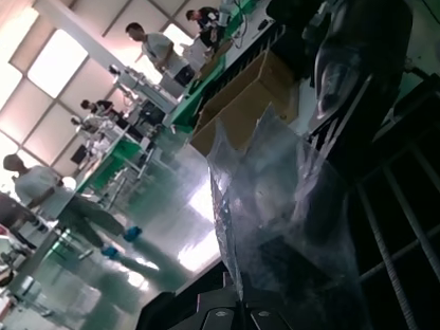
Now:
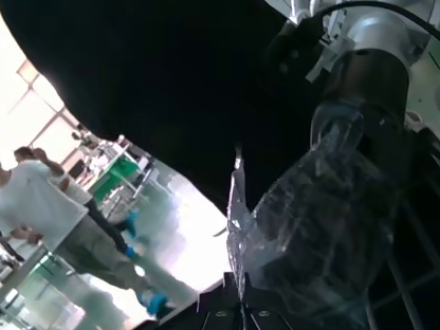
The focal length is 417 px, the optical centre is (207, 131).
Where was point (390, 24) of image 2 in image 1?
out of view
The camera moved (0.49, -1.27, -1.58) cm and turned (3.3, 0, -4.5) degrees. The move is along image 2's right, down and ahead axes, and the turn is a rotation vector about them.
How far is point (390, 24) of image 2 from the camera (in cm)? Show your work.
Same point in image 1: out of view, so can't triangulate
Depth ≈ 41.1 cm
